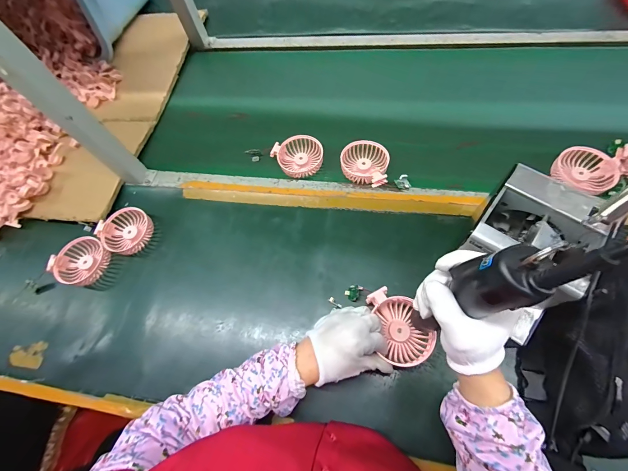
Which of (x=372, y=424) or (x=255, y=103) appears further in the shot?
(x=255, y=103)

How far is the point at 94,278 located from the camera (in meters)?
0.534

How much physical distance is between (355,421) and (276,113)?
2.130 feet

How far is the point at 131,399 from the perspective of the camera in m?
0.439

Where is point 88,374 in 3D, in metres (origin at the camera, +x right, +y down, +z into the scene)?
(-0.356, 0.220, 0.463)

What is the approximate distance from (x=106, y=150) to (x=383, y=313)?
576 mm

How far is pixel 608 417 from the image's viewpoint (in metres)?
0.327

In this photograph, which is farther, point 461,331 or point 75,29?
point 75,29

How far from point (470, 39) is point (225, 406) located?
87.5 cm

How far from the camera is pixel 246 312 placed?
49.0 cm

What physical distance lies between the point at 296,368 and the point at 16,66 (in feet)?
1.776

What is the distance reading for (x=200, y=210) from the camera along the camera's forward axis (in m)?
0.575

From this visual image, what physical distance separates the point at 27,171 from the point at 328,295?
2.167 ft

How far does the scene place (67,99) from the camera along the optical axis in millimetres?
448

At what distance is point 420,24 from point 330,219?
0.564 m

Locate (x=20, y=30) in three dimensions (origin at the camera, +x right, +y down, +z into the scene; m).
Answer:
(-0.755, -0.528, 0.755)

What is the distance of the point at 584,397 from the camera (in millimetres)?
340

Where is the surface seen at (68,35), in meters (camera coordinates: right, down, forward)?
(-0.612, -0.498, 0.730)

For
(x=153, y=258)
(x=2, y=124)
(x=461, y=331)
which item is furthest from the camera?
(x=2, y=124)

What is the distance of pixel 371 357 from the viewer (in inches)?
14.73

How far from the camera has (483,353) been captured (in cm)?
25.6

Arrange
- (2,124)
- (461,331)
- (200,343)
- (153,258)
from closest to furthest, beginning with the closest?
(461,331), (200,343), (153,258), (2,124)

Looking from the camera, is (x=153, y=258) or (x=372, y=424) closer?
(x=372, y=424)
